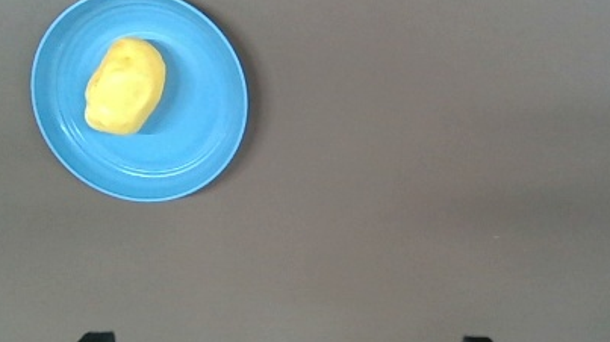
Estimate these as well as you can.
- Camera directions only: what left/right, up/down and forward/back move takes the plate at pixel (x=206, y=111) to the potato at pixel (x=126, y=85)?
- 5.8 centimeters to the left; 2.0 centimeters up; 4.8 centimeters back
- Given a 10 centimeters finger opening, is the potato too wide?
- no
